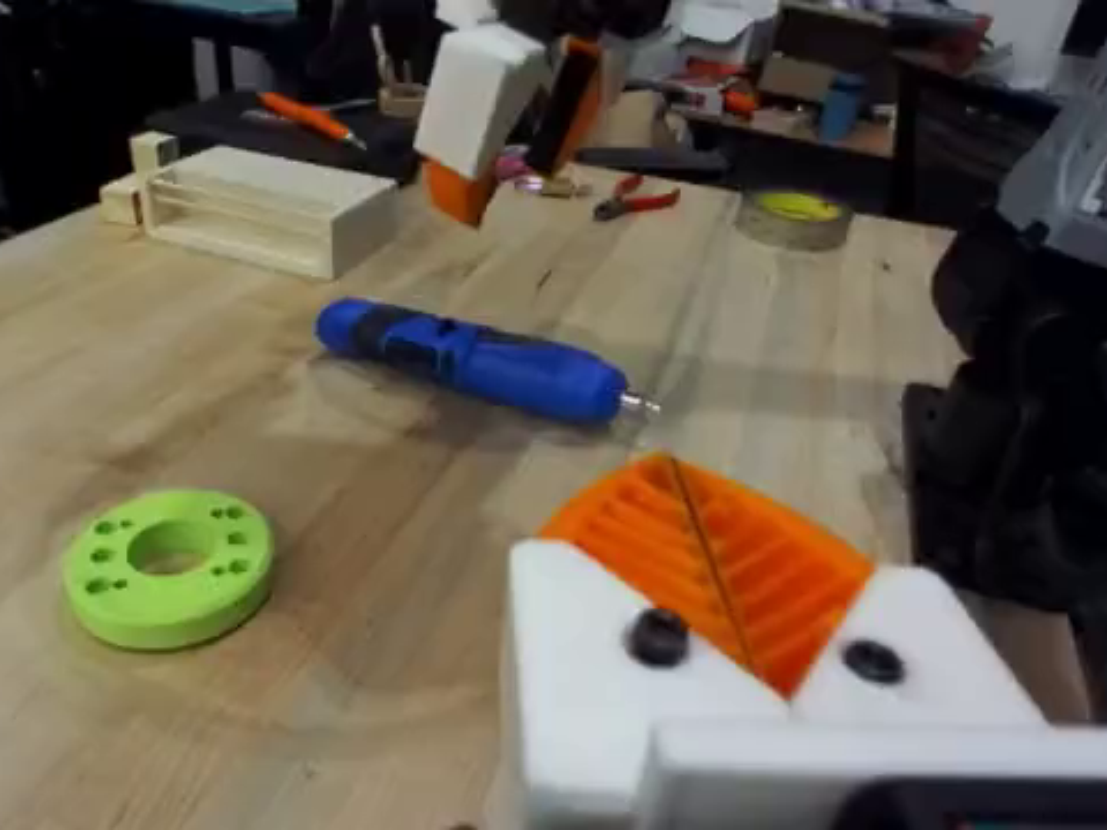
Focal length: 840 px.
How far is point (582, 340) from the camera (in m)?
0.61
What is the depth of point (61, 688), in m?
0.33
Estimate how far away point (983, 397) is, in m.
0.44
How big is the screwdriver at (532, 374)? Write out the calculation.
True span ≈ 22.8 cm
Endpoints: (316, 320), (656, 405)
Apparent span = sqrt((656 - 316)^2 + (405 - 320)^2) = 350 px
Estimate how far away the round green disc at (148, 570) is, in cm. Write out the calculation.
True span ≈ 8.6 cm
Endpoints: (63, 570), (268, 570)
Apparent span = 268 - 63 = 205 px
Distance = focal length * true span / apparent span = 840 * 8.6 / 205 = 35.2 cm
